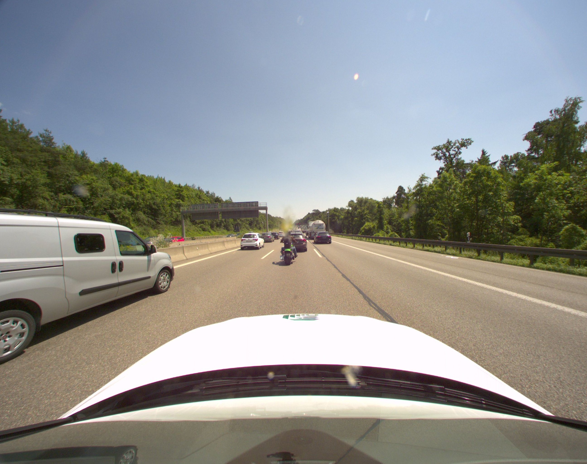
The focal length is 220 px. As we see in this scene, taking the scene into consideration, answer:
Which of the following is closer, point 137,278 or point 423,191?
point 137,278

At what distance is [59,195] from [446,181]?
187 ft

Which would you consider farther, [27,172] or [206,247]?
[27,172]

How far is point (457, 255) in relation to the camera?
40.7 ft

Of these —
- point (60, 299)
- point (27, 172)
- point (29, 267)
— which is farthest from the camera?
point (27, 172)

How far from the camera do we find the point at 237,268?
31.4ft

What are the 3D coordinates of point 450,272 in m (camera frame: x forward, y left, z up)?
(7.84, -5.45, -1.47)

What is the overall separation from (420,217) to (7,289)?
129 ft

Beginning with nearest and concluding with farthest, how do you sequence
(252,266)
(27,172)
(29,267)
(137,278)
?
(29,267), (137,278), (252,266), (27,172)

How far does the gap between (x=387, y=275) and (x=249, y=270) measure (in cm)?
525

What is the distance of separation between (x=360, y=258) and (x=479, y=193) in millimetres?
21069

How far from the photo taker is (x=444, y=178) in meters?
26.8

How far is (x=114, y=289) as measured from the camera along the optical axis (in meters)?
4.29

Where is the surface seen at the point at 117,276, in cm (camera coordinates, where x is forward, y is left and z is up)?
(431, 354, -90)

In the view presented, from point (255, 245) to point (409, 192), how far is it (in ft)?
107

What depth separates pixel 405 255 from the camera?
13178 mm

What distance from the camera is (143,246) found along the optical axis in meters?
5.14

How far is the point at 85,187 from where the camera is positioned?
37713 mm

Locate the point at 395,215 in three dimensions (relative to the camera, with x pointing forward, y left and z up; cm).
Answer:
(7185, -3204, 507)

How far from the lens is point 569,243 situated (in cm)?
1822

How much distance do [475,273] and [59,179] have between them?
54185 millimetres

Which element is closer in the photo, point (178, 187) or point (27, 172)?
point (27, 172)

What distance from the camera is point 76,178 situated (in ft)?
120
